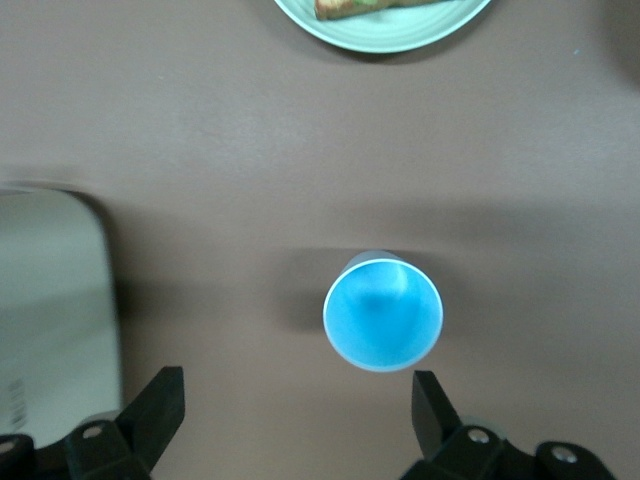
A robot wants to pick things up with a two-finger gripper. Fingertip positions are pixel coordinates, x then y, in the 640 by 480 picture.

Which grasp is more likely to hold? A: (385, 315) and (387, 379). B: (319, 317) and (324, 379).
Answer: A

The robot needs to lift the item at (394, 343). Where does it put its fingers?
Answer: [[319, 319], [442, 295]]

